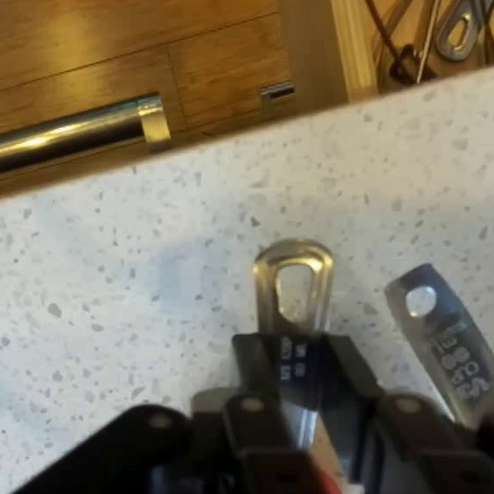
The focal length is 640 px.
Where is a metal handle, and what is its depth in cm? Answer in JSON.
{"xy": [435, 322], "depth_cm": 17.9}
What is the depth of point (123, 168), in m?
0.19
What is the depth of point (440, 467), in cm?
10.0
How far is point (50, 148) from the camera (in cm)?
26.2
